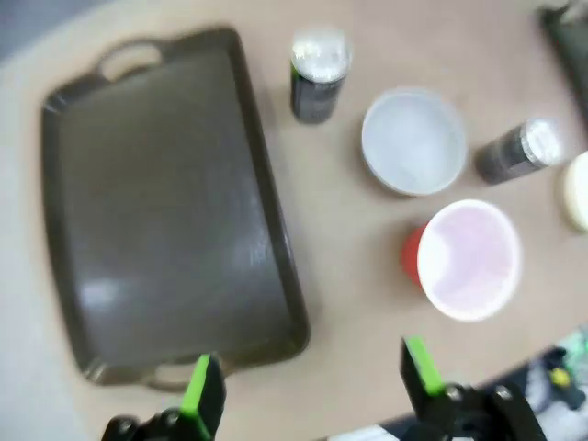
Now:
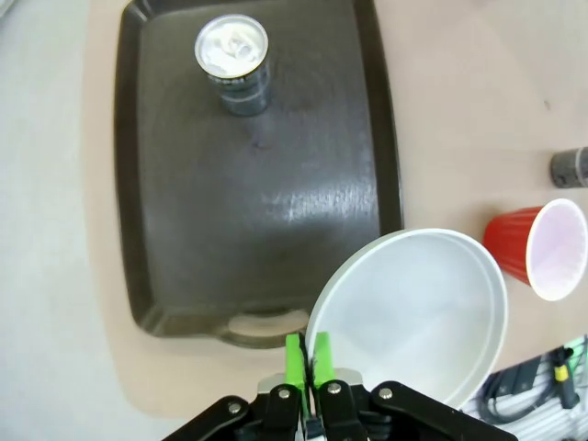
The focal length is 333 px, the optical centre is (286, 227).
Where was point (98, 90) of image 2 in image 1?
[31, 179]
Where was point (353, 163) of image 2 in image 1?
[243, 210]
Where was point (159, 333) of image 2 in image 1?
[100, 383]
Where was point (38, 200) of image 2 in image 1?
[5, 276]
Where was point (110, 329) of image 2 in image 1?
[66, 381]
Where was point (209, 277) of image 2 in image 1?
[132, 331]
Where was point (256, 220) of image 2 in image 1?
[163, 277]
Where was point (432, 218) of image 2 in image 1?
[333, 249]
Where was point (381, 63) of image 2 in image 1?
[259, 106]
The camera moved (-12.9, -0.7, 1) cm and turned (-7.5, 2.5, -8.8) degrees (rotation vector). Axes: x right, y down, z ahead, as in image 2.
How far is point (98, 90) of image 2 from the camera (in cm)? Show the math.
Match in image 1: (31, 179)
Lens distortion: too large to triangulate
Depth ≈ 31.3 cm
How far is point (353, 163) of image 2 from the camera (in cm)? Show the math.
Match in image 1: (243, 210)
Lens distortion: small
Corrected for the turn = (243, 210) rotated by (7.5, -2.5, 8.8) degrees = (234, 158)
Shift in x = 234 − 353 = -119 px
Pixels from centre = 234 − 286 = -52 px
Depth = (focal length × move right − pixels from centre × move ahead) / shift = (333 × (-12.9) − (-52) × 1) / (-119) = (-4295.7 − (-52)) / (-119) = -4243.7 / (-119) = 35.7 cm
